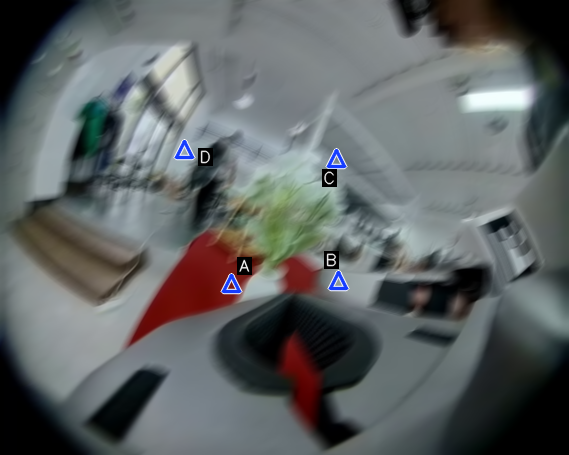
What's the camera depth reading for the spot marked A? about 12.1 inches
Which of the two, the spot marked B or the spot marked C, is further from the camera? the spot marked C
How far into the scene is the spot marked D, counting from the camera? about 165.6 inches
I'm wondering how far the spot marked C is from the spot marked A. about 67.1 inches
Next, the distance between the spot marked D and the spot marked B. about 264.6 inches
